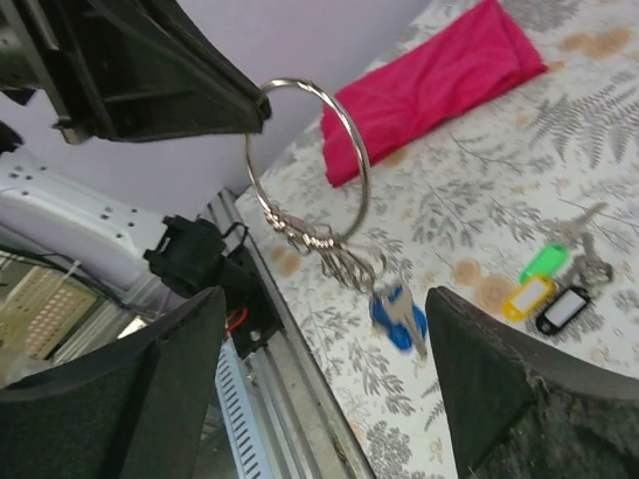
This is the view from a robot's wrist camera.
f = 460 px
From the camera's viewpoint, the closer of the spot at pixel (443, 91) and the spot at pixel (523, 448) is the spot at pixel (523, 448).
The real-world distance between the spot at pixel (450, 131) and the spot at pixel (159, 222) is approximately 37.0 cm.
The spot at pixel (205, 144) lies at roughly 83.3 cm from the camera.
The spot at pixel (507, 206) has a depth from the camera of 45.1 cm.
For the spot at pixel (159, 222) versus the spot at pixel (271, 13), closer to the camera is the spot at pixel (159, 222).
